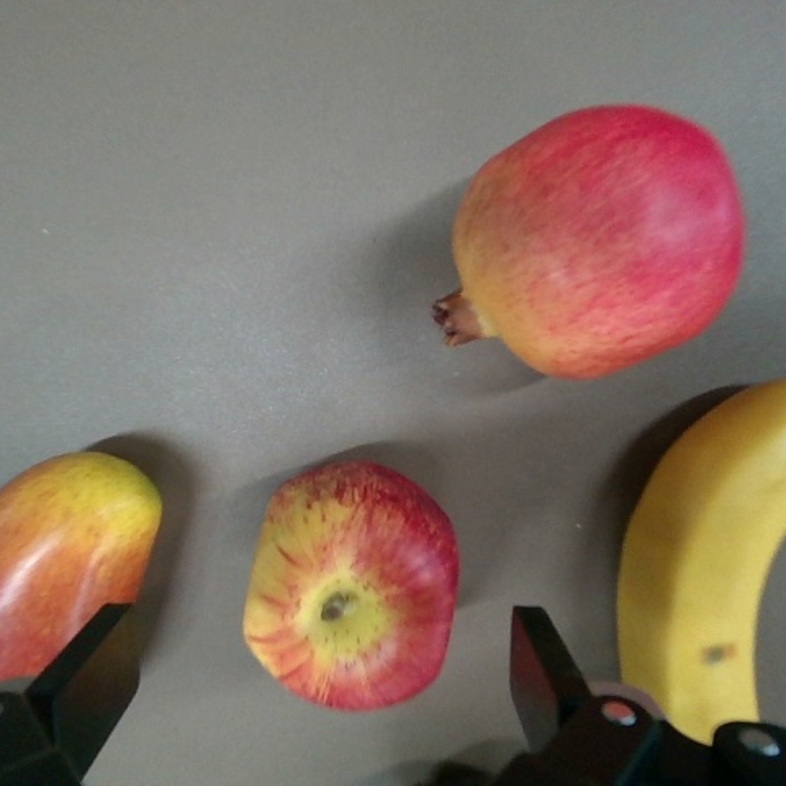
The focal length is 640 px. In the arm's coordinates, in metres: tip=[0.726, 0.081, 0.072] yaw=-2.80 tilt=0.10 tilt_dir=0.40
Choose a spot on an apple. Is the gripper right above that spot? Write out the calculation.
Apple: pixel (351, 605)
Going straight down, the gripper lands at: (332, 615)
Error right in the image ≈ 0.005 m
Error up in the image ≈ 0.001 m
Image right, in the arm's axes = (cos(yaw), sin(yaw)) = (cos(-2.80), sin(-2.80)) = (-0.942, -0.335)
Image up, in the arm's axes = (-sin(yaw), cos(yaw)) = (0.335, -0.942)
Move = error right × image right + error up × image up = 0.005 × (-0.942, -0.335) + 0.001 × (0.335, -0.942) = (-0.004, -0.003) m
New position = tip + move = (0.726, 0.081) + (-0.004, -0.003) = (0.722, 0.078) m
Distance to move = √((-0.004)² + (-0.003)²) = 0.005 m
Lined up (within 0.02 m)? 0.005 < 0.02, so yes
